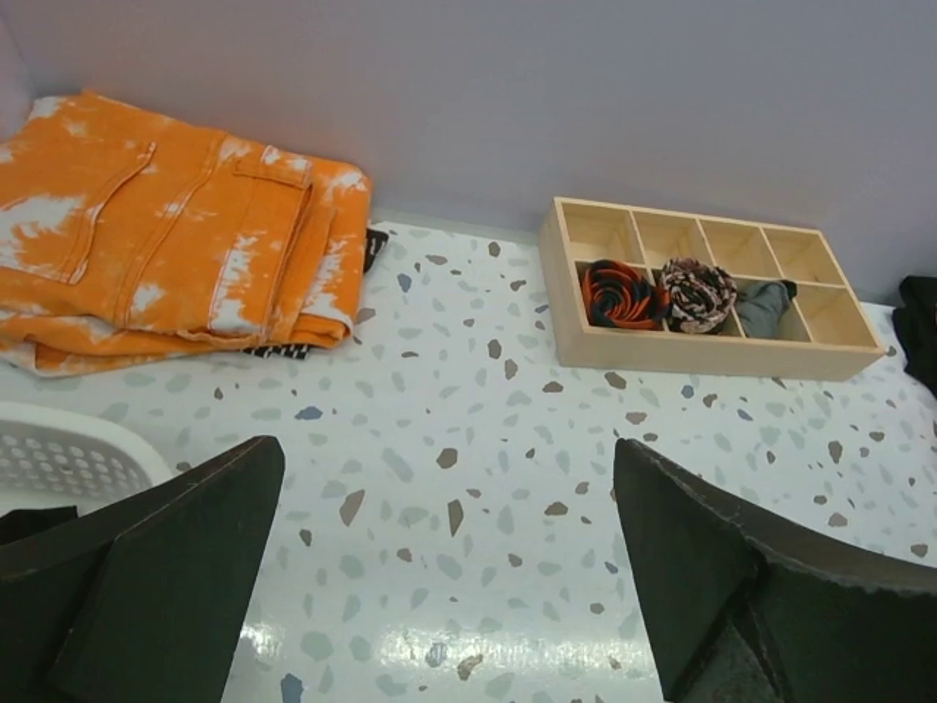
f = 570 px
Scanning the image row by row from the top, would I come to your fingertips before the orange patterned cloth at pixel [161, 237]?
no

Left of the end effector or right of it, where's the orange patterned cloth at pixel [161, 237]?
left

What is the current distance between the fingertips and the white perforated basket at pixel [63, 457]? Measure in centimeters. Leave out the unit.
29.0

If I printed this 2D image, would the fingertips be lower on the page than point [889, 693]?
no

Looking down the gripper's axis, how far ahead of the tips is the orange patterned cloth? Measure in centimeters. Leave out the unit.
26.7

